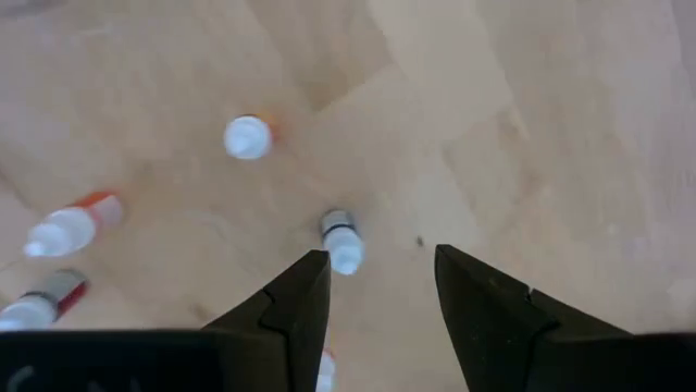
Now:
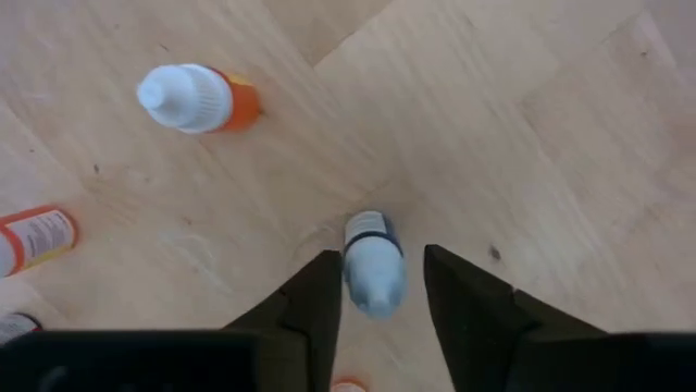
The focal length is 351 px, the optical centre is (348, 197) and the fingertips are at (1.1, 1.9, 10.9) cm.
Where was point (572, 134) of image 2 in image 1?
[471, 172]
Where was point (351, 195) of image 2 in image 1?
[329, 197]
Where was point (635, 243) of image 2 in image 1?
[503, 237]
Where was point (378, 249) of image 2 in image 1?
[346, 236]
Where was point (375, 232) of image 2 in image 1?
[344, 224]
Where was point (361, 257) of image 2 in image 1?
[334, 241]
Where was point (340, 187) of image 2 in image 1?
[323, 193]
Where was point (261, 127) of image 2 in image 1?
[276, 149]
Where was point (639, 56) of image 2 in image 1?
[512, 130]
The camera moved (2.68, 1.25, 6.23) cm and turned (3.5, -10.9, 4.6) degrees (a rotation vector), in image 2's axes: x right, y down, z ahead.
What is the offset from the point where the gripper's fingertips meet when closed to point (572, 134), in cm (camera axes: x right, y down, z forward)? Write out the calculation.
Same point in image 1: (471, 172)
Lens distortion: small
Without the rotation = (471, 172) rotated by (-3.5, 10.9, -4.6) degrees = (550, 179)
Disparity in y = 179 - 134 = 45 px
Pixels from centre = 179 - 197 = -18 px
Depth = (focal length · move down - pixels from centre · move ahead) / disparity = (351 · 1.25 - (-18) · 6.23) / 45 = (438.75 - (-112.14)) / 45 = 550.89 / 45 = 12.2 cm
Right of the camera = (x - centre x) · depth / focal length = (572 - 348) · 12.2 / 351 = 7.8 cm
Down from the camera = (y - centre y) · depth / focal length = (134 - 197) · 12.2 / 351 = -2.2 cm
Offset = (right, down, depth) - fingertips = (7.8, -2.2, 12.2) - (1.1, 1.9, 10.9) = (6.7, -4.1, 1.3) cm
Between the fingers? no
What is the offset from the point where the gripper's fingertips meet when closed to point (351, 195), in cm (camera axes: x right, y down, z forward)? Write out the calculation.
Same point in image 1: (329, 197)
Lens distortion: small
Without the rotation = (329, 197) rotated by (-3.5, 10.9, -4.6) degrees = (397, 217)
Disparity in x = 397 - 351 = 46 px
Pixels from centre = 397 - 348 = 49 px
Depth = (focal length · move right - pixels from centre · move ahead) / disparity = (351 · 2.68 - 49 · 6.23) / 46 = (940.68 - 305.27) / 46 = 635.41 / 46 = 13.8 cm
Right of the camera = (x - centre x) · depth / focal length = (351 - 348) · 13.8 / 351 = 0.1 cm
Down from the camera = (y - centre y) · depth / focal length = (195 - 197) · 13.8 / 351 = -0.1 cm
Offset = (right, down, depth) - fingertips = (0.1, -0.1, 13.8) - (1.1, 1.9, 10.9) = (-1.0, -2.0, 2.9) cm
Between the fingers? no
